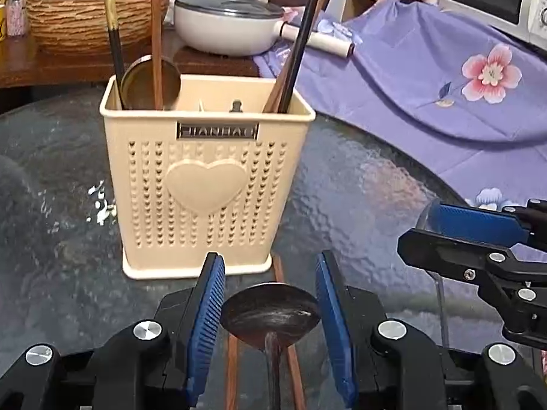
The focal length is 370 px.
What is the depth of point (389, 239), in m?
0.395
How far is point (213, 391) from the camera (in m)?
0.220
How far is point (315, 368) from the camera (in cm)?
24.8
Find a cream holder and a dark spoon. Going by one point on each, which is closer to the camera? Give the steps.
Cream holder: pixel (205, 183), depth ≈ 25.2 cm
Dark spoon: pixel (270, 312), depth ≈ 12.5 cm
Comparison: 12.5 < 25.2
Answer: dark spoon
